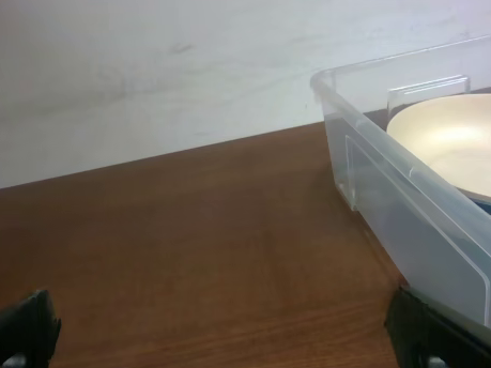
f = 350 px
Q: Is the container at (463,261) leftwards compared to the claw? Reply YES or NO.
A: NO
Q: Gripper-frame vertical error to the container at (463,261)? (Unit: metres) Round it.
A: 0.05 m down
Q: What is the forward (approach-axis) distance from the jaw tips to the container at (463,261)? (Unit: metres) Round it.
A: around 0.08 m
